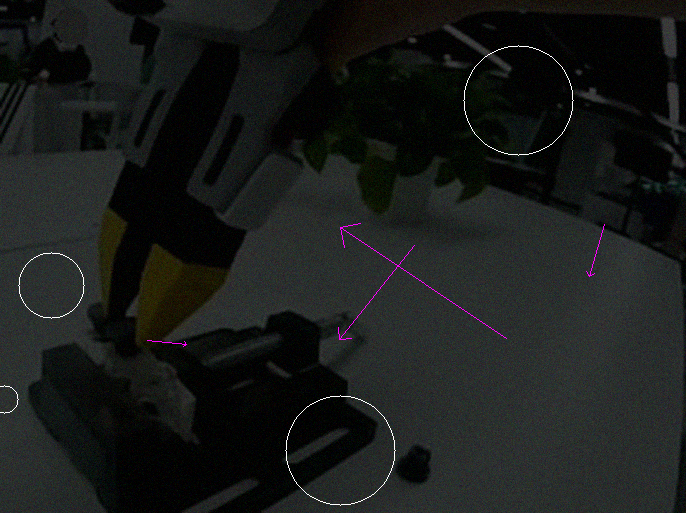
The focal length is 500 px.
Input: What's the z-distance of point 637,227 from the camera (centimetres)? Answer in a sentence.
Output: I'd say 434.6 centimeters.
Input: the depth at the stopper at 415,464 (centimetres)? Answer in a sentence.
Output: Its depth is about 23.6 centimeters.
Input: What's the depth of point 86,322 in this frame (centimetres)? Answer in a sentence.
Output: I'd estimate 31.9 centimeters.
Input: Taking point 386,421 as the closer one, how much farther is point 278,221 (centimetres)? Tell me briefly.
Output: About 40.7 centimeters further away.
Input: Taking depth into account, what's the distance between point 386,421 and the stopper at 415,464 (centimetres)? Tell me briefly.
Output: About 4.9 centimeters apart.
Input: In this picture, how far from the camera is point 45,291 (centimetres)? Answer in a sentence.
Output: That's 34.9 centimeters.
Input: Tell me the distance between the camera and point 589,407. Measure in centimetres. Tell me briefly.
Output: Around 35.3 centimeters.
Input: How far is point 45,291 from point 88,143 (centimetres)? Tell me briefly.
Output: About 324.0 centimeters apart.
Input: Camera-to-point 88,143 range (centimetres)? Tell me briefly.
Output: 309.5 centimeters or so.
